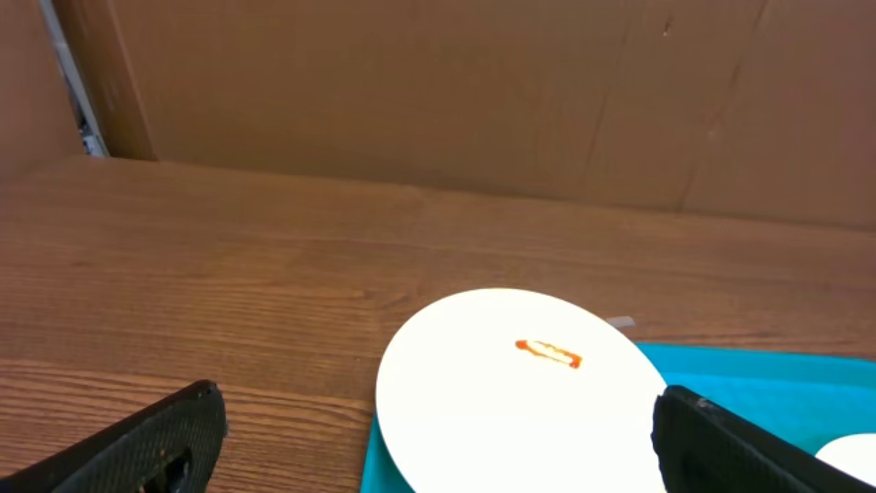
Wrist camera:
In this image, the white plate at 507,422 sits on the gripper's right.
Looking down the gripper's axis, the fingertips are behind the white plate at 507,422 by five inches.
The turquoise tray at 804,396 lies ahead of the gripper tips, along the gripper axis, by seven inches.
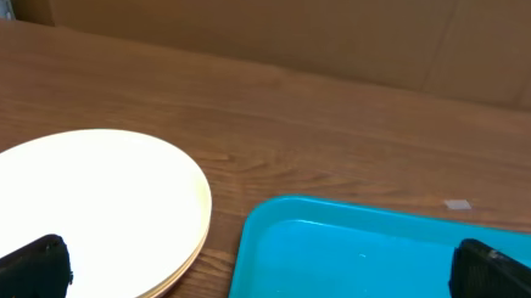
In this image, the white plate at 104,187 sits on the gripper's left.
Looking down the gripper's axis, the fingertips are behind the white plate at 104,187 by eight inches.
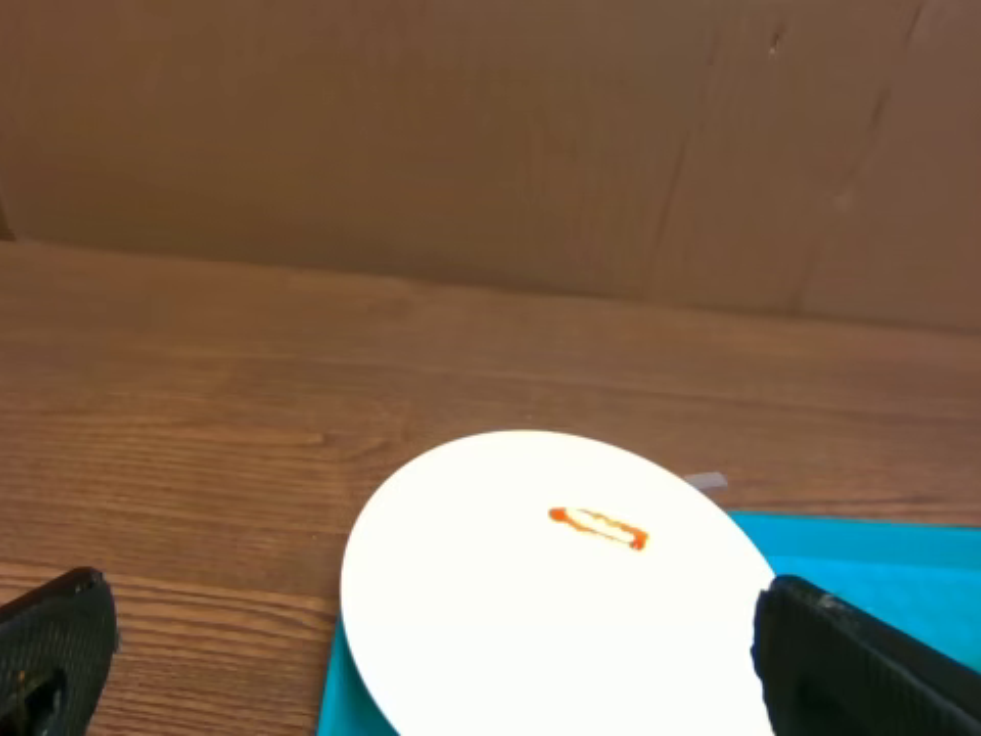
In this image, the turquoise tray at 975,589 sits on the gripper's right.
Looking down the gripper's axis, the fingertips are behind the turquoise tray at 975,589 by seven inches.
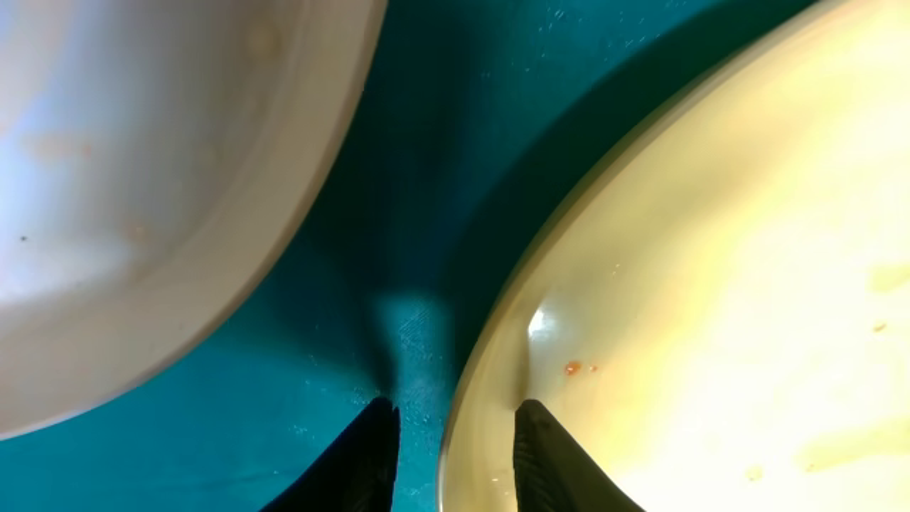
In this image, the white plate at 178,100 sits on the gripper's left.
